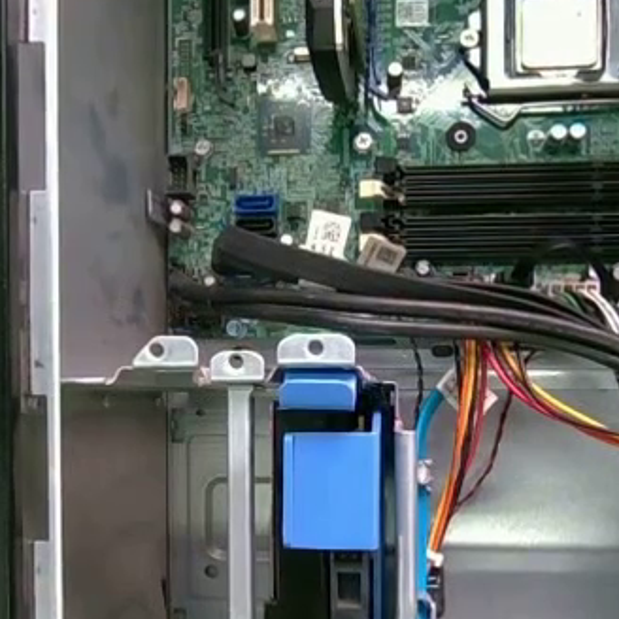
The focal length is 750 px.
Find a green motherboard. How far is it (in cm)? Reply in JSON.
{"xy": [255, 131], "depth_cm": 31.2}
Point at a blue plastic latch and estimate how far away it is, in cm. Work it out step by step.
Location: (331, 468)
Edge pixels: (332, 433), (332, 550)
Size in the image = 550 - 433 = 117 px
True size: about 2.6 cm
Depth = focal length * true size / size in the image = 750 * 2.6 / 117 = 16.7 cm
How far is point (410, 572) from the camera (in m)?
0.18
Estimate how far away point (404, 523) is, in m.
0.18
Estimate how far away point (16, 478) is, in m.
0.16
